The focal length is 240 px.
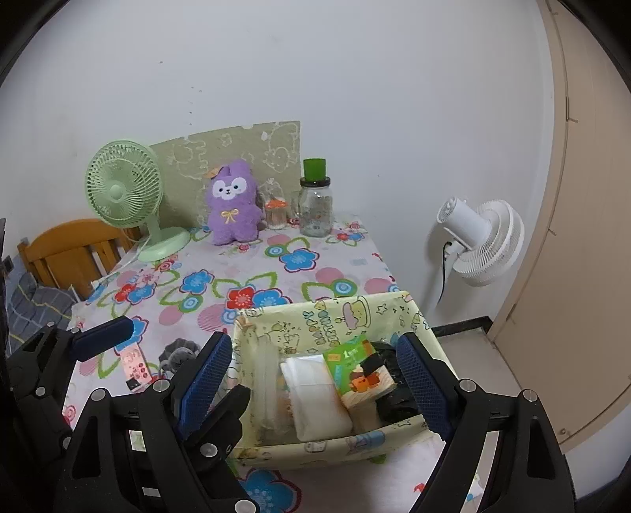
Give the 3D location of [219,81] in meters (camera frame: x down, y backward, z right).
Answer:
(-0.494, -0.459, -0.247)

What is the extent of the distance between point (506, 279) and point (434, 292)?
0.47m

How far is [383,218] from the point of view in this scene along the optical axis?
2.413ft

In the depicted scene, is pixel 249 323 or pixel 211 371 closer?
pixel 211 371

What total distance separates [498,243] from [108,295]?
3.227 ft

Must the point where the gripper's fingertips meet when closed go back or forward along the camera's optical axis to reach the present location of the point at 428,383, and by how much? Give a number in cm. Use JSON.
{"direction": "back", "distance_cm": 5.2}

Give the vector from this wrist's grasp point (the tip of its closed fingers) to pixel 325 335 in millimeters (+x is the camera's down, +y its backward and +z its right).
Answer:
(39, -147, 12)

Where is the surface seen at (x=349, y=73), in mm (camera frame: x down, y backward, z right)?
(-517, -480, 94)

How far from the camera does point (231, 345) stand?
0.11 metres

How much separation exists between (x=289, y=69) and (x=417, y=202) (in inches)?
21.82

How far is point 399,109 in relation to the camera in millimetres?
541

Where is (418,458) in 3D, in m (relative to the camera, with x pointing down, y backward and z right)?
(0.200, -0.184, 0.112)

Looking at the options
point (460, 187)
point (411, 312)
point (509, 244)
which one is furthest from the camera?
point (460, 187)

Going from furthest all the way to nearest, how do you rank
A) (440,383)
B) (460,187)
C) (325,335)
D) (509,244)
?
(460,187)
(509,244)
(325,335)
(440,383)

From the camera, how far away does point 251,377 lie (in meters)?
0.21

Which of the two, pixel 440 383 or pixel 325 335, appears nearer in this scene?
pixel 440 383

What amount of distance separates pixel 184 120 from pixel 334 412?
2.384 ft

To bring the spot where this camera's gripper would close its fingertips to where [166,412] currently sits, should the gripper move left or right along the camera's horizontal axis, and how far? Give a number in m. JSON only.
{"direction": "left", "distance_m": 0.048}

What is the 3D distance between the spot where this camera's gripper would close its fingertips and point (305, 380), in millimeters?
113

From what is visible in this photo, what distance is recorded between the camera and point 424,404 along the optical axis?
7.7cm

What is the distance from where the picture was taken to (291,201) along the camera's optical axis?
2.236ft

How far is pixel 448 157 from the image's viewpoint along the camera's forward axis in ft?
2.05

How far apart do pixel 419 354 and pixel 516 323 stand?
129.7 cm

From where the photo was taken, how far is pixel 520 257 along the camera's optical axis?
0.84 meters

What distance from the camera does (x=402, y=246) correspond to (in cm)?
80.2

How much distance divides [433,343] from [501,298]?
1233 millimetres
